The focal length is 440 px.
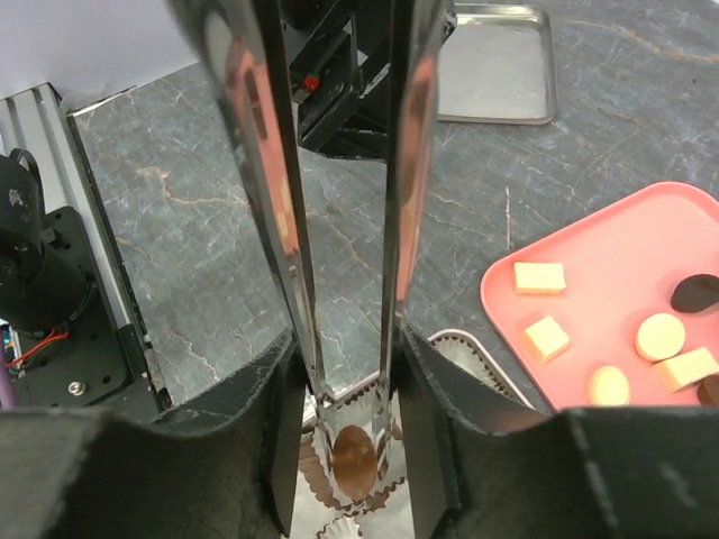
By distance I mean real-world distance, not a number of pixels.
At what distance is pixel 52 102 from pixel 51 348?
0.324m

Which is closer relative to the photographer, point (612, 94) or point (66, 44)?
point (612, 94)

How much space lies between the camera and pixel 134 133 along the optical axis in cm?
46.9

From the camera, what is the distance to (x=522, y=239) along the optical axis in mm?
370

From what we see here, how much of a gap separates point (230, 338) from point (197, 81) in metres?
0.325

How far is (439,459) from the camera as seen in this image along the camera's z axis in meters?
0.076

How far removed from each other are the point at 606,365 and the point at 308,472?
0.220 meters

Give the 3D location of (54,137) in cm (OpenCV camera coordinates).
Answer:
(-33.2, -14.5, 47.5)

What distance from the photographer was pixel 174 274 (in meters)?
0.379

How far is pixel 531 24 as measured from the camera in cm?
50.8

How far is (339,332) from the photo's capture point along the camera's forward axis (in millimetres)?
343

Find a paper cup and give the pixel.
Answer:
(340,528)

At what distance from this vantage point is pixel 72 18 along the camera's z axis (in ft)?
1.600

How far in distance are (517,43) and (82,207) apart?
1.615ft

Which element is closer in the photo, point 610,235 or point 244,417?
point 244,417

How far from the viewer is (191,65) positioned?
518 mm

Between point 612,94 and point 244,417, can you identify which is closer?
point 244,417

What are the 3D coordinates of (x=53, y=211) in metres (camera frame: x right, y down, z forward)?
(-0.287, -0.055, 0.410)
